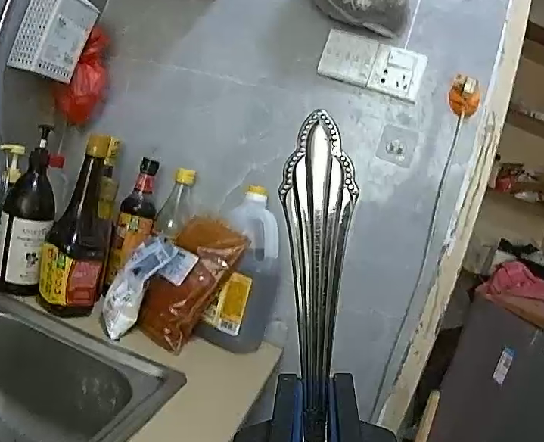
The point at (257, 206) — depth, in millimeters? A rough figure will do. Digits only.
719

Estimate depth: the point at (219, 74). I need it in millimeters. A rough figure will do. Digits only.
792

Say which is nearer to the lens: the point at (89, 334) or the point at (540, 100).
point at (89, 334)

Is the point at (322, 354) more distant from the camera than 200 mm? (yes/no)
No.

Camera distance of the point at (479, 151), in millimeters? A rough figure will do. Digits only.
722

